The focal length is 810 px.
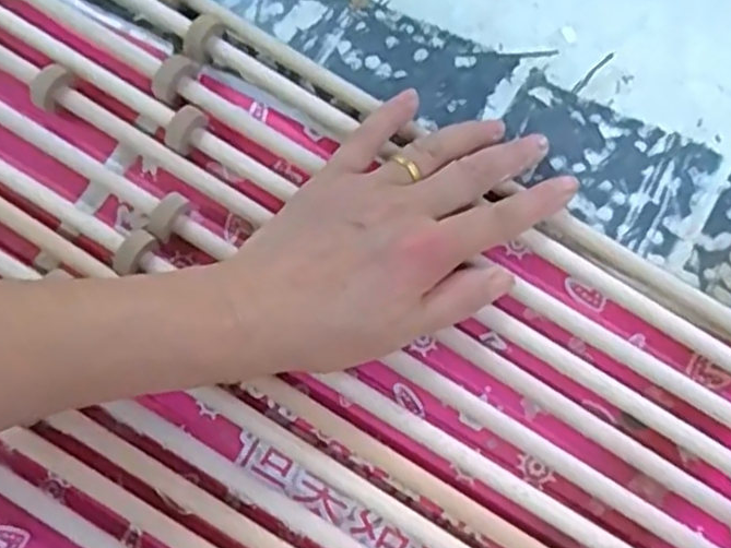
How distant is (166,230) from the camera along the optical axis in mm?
402

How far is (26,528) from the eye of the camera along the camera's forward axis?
0.372 m

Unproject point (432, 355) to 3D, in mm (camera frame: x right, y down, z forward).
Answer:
(32, 40, 400)

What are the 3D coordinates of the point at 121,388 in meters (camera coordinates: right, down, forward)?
(-0.099, 0.046, 0.327)

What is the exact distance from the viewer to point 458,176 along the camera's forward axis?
0.393 m

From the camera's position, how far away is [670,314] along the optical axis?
406 mm

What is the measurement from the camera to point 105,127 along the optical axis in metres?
0.425

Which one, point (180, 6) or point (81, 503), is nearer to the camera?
point (81, 503)

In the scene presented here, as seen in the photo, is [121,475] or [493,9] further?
[493,9]

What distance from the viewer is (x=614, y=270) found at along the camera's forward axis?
41.2cm

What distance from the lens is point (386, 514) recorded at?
37.8cm

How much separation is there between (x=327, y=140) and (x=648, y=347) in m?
0.195

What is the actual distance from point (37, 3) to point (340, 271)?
25.2 centimetres

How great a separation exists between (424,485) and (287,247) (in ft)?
0.423

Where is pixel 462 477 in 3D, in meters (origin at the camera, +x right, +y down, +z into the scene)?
(0.045, 0.096, 0.383)

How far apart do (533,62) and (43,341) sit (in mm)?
293

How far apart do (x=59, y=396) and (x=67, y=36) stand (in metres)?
0.231

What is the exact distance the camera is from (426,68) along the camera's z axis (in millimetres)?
443

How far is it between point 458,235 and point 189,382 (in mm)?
139

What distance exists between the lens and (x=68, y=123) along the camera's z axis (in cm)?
42.6

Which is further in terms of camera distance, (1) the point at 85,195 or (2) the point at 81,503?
(1) the point at 85,195
